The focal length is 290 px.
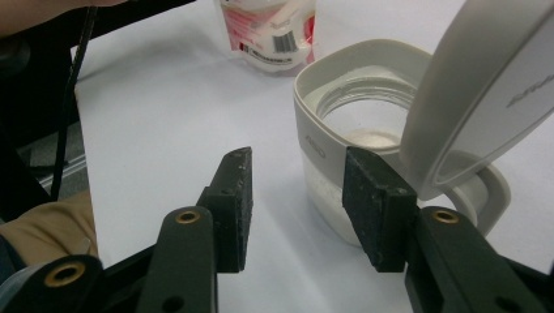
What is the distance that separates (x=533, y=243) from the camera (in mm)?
175

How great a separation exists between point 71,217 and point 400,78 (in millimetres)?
332

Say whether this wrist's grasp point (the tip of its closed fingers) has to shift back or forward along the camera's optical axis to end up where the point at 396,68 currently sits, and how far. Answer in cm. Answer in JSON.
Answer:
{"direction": "forward", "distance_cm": 4.9}

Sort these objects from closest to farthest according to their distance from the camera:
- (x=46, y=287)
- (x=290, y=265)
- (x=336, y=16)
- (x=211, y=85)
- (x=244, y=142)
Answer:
(x=46, y=287)
(x=290, y=265)
(x=244, y=142)
(x=211, y=85)
(x=336, y=16)

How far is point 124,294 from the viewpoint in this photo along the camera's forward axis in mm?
61

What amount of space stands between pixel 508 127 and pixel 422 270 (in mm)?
54

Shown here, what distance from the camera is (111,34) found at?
46.7cm

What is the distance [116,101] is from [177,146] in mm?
133

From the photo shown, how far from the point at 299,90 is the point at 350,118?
12.8 cm

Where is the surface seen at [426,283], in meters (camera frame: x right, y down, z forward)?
(0.034, 0.029, 0.065)

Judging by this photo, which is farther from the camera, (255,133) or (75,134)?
(75,134)

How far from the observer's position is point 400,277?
0.176 metres

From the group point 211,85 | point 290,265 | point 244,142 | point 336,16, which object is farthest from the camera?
point 336,16

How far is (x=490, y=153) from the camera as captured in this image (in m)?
0.099

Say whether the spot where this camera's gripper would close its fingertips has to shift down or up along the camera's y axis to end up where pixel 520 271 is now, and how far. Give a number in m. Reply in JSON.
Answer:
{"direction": "down", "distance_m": 0.019}

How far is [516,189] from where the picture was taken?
0.198 metres

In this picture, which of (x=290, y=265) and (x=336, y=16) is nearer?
(x=290, y=265)

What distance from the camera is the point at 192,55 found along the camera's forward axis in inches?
15.20

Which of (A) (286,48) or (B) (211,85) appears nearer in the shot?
(A) (286,48)

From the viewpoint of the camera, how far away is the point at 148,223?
232 millimetres

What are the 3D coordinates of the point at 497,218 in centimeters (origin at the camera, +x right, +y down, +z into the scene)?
(9.5, 2.7, 12.1)

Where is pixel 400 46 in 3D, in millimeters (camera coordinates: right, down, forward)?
(68, -61, 155)

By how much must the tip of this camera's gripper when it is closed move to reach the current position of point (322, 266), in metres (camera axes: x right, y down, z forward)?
(0.021, 0.067, 0.075)

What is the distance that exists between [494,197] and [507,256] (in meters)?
0.088

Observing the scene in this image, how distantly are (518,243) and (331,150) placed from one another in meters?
0.143

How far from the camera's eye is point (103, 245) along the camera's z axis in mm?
226

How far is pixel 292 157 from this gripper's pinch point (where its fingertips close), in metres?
0.137
